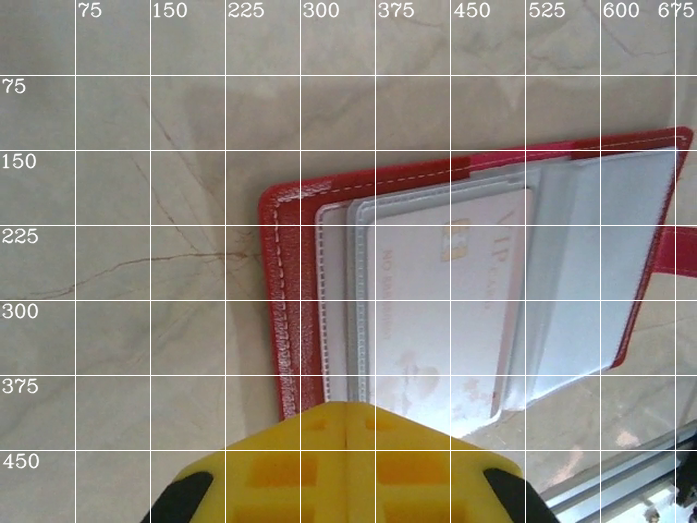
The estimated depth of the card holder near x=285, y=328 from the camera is 10.6 cm.
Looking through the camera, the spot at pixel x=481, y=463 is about 6.5 cm away.
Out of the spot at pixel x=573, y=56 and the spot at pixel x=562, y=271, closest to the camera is the spot at pixel x=573, y=56.
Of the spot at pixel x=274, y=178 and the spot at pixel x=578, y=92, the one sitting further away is the spot at pixel x=578, y=92.
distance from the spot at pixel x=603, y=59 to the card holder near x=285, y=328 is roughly 12.3 cm
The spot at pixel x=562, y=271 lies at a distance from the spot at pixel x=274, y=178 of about 10.4 cm.
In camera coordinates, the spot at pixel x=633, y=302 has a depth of 17.3 cm.
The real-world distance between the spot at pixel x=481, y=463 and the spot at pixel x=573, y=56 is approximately 11.5 cm.
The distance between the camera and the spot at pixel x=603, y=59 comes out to 12.7 cm.
